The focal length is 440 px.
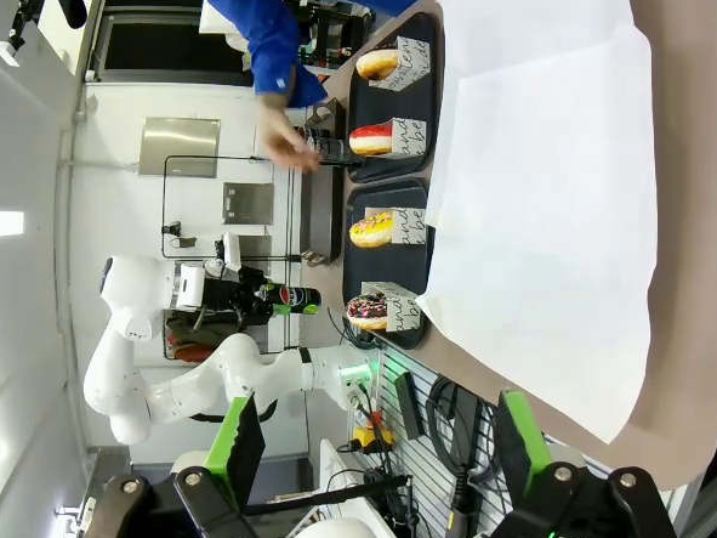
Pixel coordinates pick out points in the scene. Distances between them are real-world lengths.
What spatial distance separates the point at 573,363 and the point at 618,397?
0.194ft

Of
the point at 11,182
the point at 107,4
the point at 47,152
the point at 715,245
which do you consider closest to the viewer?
the point at 715,245

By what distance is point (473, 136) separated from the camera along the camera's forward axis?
475mm

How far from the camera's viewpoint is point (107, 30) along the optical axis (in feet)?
12.572

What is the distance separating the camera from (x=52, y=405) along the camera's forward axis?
3.267 metres

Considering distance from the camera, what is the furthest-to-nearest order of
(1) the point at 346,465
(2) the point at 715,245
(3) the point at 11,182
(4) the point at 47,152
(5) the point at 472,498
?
(4) the point at 47,152
(3) the point at 11,182
(1) the point at 346,465
(5) the point at 472,498
(2) the point at 715,245

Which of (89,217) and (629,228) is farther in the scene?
(89,217)

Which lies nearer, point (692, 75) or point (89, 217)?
point (692, 75)

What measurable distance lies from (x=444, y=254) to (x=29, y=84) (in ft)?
12.570

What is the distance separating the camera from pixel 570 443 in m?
0.368

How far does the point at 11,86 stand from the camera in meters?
2.360

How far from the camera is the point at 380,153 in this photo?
2.122 ft

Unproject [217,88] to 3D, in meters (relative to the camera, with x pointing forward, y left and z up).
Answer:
(4.293, 1.517, 1.947)

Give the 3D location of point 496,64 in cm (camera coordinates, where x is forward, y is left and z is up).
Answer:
(44.3, -15.5, 23.1)

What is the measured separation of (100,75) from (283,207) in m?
2.587

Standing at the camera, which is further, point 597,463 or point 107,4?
point 107,4

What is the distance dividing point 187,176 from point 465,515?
433.0 centimetres

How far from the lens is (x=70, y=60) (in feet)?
11.368

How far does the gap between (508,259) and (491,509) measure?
518mm

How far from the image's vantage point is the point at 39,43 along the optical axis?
264.5 centimetres

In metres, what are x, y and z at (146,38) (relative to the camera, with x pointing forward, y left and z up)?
(3.999, 2.355, 2.558)

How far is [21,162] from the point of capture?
2740mm

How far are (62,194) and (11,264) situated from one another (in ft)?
3.907
